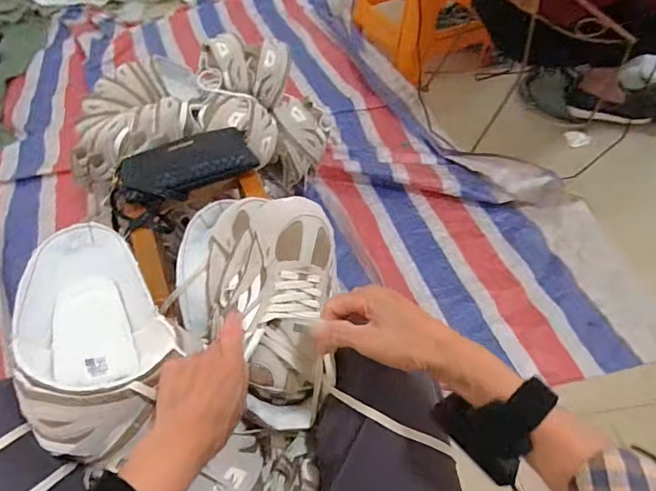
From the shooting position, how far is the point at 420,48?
4.152 feet

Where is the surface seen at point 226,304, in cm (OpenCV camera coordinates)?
(-11.8, 6.8, 48.2)

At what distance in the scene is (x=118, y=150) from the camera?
2.428 feet

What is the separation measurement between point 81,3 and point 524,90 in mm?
1589

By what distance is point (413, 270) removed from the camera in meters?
0.976

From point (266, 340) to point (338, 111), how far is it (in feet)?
3.271

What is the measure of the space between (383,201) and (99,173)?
0.651 meters

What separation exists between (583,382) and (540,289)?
20.7cm

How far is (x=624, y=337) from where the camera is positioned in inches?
35.70

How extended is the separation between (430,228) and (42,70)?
4.335ft

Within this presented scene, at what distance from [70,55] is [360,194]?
112.2 centimetres

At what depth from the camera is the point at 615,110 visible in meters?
1.212

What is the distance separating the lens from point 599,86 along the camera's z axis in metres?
1.230

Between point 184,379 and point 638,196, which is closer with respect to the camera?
point 184,379

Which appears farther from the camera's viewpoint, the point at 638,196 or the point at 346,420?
the point at 638,196

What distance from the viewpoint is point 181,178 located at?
0.653 metres

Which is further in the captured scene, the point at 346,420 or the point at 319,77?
the point at 319,77

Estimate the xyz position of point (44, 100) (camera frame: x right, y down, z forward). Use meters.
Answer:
(-0.874, -0.448, 1.234)

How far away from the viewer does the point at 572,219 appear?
3.387 feet

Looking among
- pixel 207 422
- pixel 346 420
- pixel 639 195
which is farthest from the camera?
pixel 639 195

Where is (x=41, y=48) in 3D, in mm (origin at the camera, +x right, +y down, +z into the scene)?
(-991, -684, 1385)

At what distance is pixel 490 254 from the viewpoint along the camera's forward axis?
1019 millimetres

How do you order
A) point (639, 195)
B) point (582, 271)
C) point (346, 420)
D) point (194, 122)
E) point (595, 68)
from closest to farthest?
1. point (346, 420)
2. point (194, 122)
3. point (582, 271)
4. point (639, 195)
5. point (595, 68)
